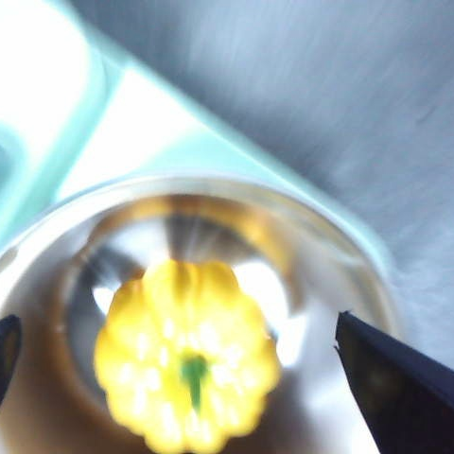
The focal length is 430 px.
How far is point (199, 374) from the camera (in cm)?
17.2
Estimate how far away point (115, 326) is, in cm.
17.6
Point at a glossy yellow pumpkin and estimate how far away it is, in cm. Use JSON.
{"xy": [188, 355], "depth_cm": 16.9}
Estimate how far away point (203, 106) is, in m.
0.263
